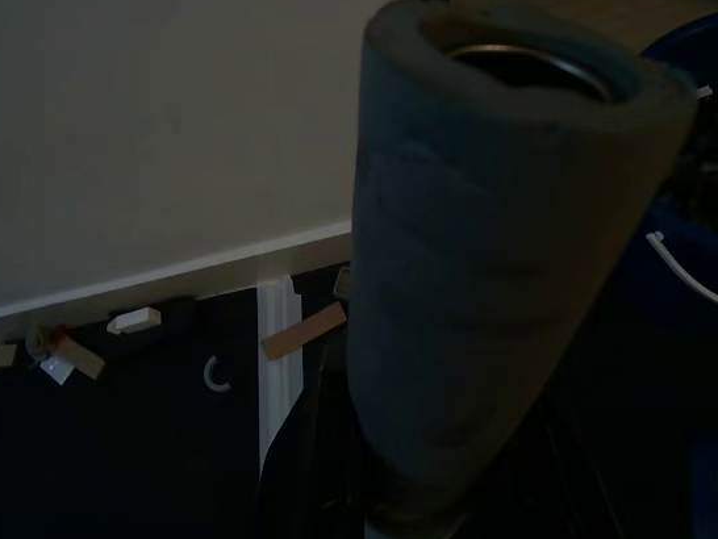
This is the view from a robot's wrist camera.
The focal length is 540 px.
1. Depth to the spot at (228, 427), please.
25.0 inches.
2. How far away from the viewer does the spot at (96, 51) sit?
It's about 15.9 inches away.
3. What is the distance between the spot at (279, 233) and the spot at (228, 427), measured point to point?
Roughly 9.3 inches in a straight line.
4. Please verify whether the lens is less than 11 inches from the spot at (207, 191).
no
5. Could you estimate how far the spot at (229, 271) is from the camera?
The depth is 26.1 inches.
